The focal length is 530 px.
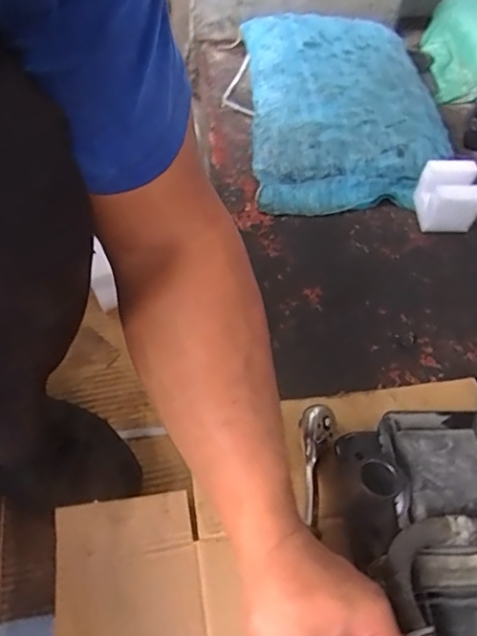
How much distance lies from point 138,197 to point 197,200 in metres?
0.046

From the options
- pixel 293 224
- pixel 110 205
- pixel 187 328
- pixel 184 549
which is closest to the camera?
pixel 110 205

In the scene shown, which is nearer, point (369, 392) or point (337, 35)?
point (369, 392)

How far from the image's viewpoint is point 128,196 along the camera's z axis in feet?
0.977

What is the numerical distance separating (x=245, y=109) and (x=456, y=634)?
70.9 cm

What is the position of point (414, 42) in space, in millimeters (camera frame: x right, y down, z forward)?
(319, -501, 975)

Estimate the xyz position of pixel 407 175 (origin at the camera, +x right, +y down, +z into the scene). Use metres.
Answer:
(0.227, -0.192, 0.722)

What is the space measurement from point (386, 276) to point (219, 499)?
1.281ft

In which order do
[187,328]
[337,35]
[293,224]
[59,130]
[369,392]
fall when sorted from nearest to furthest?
[59,130], [187,328], [369,392], [293,224], [337,35]

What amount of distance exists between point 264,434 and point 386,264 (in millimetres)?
376

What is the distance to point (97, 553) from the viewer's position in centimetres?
45.4

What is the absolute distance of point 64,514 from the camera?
47.1cm

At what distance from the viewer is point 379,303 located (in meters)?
0.620

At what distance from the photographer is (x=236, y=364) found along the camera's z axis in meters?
0.348

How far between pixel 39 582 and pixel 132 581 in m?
0.124

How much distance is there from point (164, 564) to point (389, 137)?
0.583 meters

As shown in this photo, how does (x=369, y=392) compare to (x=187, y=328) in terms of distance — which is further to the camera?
(x=369, y=392)

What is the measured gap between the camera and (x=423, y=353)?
58.7 cm

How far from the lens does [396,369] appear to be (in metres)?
0.575

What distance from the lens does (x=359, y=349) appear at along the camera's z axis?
0.588 m

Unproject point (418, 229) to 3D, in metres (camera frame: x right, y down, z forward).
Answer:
(0.235, -0.116, 0.702)

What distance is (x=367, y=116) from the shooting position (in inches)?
28.95

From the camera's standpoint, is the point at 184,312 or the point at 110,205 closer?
the point at 110,205
